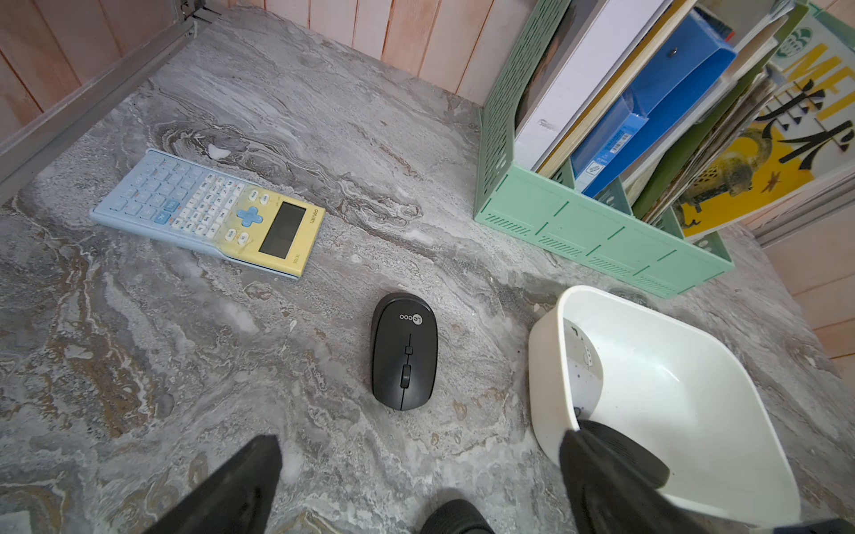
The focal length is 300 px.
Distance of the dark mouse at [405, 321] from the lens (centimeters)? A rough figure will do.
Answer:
25 cm or so.
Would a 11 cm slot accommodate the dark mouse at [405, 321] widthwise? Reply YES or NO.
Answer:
YES
